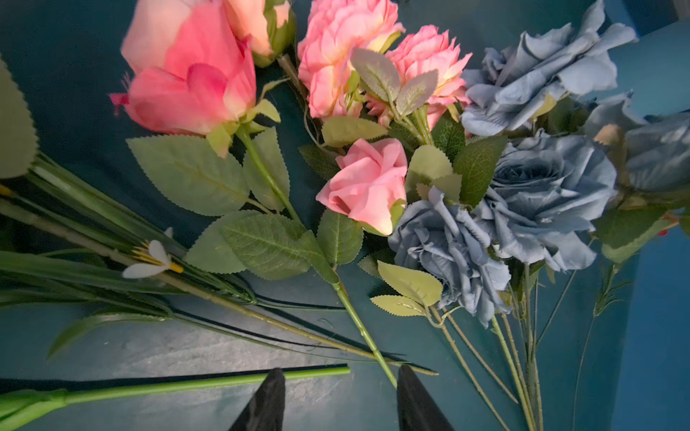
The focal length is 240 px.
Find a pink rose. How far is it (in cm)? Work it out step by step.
Pixel: (360, 193)
Opposite edges: (352, 218), (390, 138)
Size in pixels = sqrt((390 - 352)^2 + (218 - 138)^2) = 89 px
Real size: about 5.4 cm
Distance = focal length * real size / size in pixels = 240 * 5.4 / 89 = 14.6 cm
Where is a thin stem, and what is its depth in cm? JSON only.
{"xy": [514, 395], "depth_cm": 30.1}
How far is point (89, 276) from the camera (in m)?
0.117
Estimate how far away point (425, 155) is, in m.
0.152
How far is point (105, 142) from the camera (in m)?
0.129
